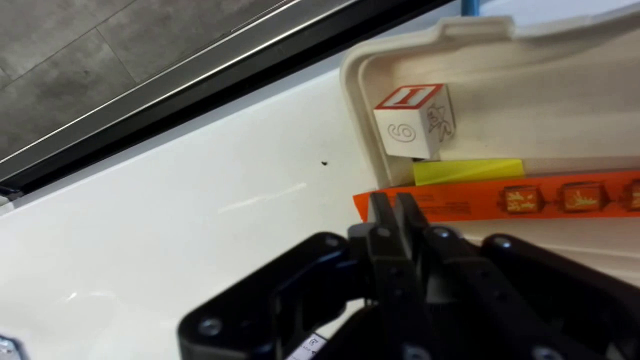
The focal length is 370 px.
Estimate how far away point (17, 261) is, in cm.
39.8
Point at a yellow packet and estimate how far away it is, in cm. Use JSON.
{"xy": [467, 171], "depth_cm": 21.0}
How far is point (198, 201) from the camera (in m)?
0.305
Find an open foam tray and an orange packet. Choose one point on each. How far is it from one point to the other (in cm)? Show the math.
Open foam tray: pixel (530, 112), depth ≈ 18.7 cm
Orange packet: pixel (565, 197), depth ≈ 18.4 cm
Gap across the image ≈ 4.6 cm
Depth gap = 18.7 - 18.4 = 0.3 cm
Total distance = √(gap across the image² + depth gap²) = √(4.6² + 0.3²) = 4.6 cm
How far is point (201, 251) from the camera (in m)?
0.340
